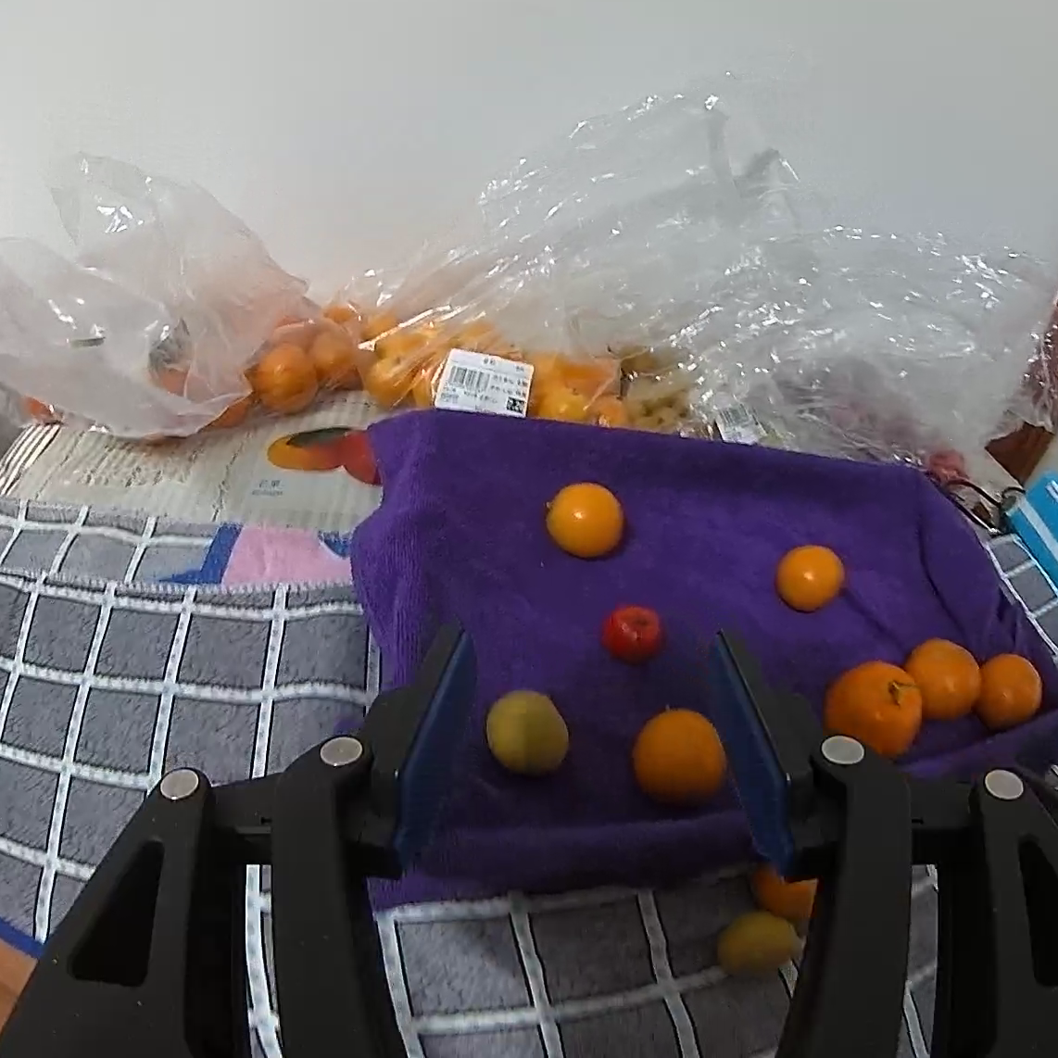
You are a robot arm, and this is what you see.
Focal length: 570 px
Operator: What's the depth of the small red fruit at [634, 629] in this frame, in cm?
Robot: about 21.8cm
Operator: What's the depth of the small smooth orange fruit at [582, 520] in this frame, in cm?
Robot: about 25.3cm
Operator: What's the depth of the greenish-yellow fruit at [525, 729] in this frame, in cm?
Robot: about 17.0cm
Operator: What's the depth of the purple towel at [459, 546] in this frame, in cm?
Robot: about 22.6cm
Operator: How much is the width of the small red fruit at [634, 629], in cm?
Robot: about 2.4cm
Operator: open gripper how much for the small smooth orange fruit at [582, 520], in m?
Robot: about 0.035m
